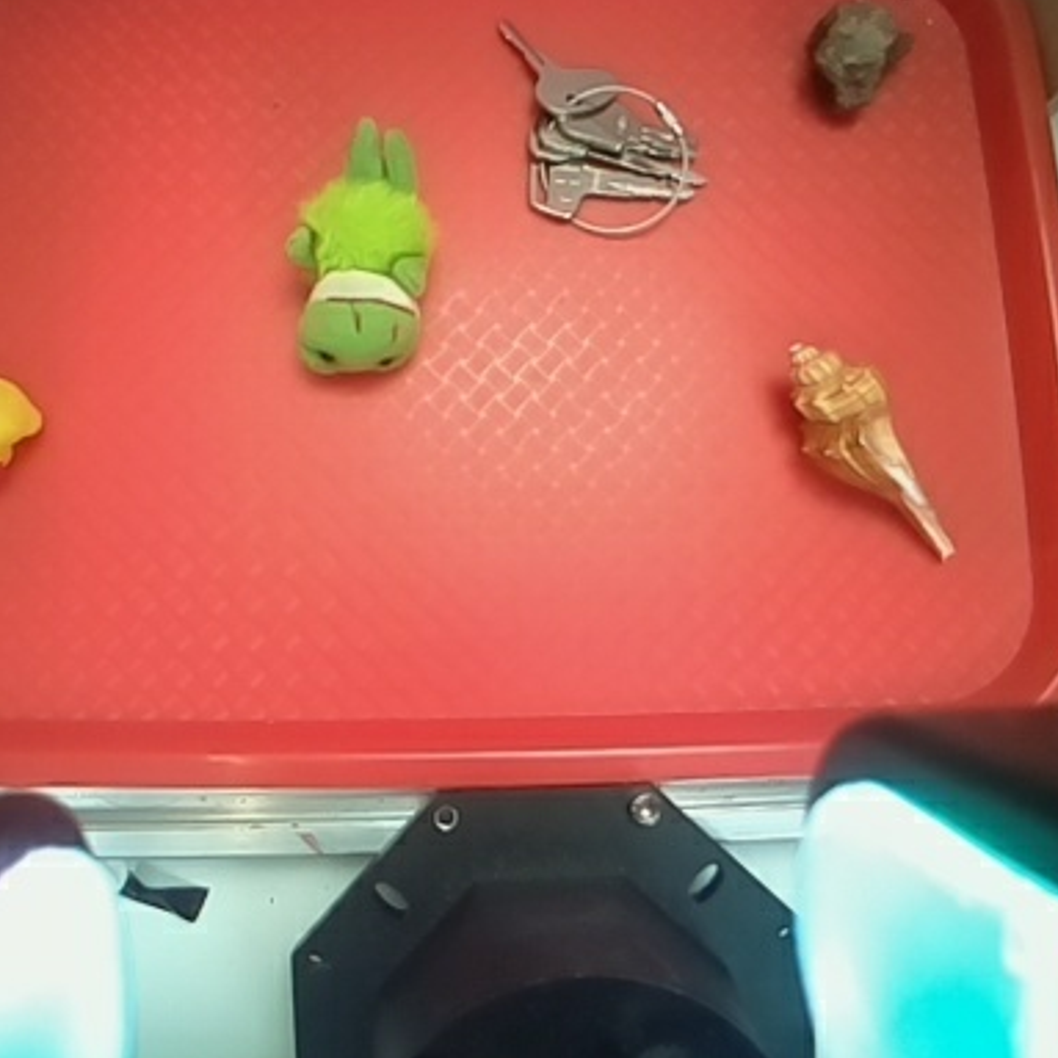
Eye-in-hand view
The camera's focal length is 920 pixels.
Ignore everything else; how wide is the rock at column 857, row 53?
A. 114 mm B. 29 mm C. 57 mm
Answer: B
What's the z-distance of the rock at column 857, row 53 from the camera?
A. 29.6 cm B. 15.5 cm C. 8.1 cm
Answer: A
